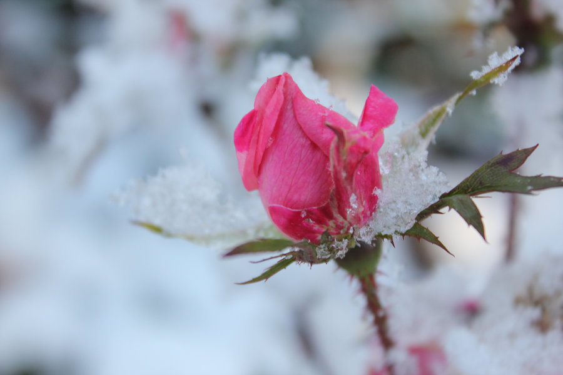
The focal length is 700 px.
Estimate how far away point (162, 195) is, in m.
0.139
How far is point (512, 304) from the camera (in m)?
0.163
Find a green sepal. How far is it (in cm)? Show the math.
Location: (261, 246)
Opposite edges: (223, 255), (296, 244)
Apparent size = √((296 - 223)² + (255 - 244)²) = 74 px
Physical size ≈ 1.3 cm
Depth = focal length · physical size / apparent size = 700 · 1.3 / 74 = 12.3 cm
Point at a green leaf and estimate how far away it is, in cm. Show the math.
Location: (445, 109)
Opposite edges: (404, 145), (517, 55)
Apparent size = √((517 - 404)² + (145 - 55)²) = 144 px
Physical size ≈ 2.6 cm
Depth = focal length · physical size / apparent size = 700 · 2.6 / 144 = 12.6 cm
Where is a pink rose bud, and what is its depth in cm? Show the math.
Location: (312, 159)
Opposite edges: (254, 100), (368, 219)
Apparent size = √((368 - 254)² + (219 - 100)²) = 165 px
Physical size ≈ 2.7 cm
Depth = focal length · physical size / apparent size = 700 · 2.7 / 165 = 11.5 cm
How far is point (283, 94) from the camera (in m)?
0.112
